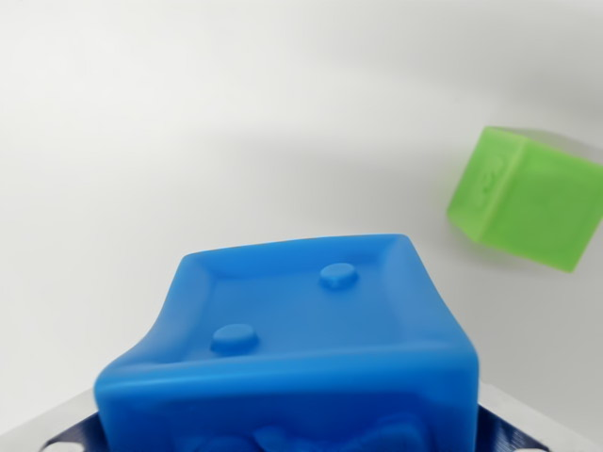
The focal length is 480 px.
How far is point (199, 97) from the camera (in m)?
0.268
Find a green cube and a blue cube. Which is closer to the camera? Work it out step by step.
Green cube: at (529, 198), depth ≈ 23.1 cm
Blue cube: at (302, 379), depth ≈ 7.3 cm
Comparison: 7.3 < 23.1
Answer: blue cube
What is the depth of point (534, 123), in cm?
27.2
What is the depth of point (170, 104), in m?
0.269
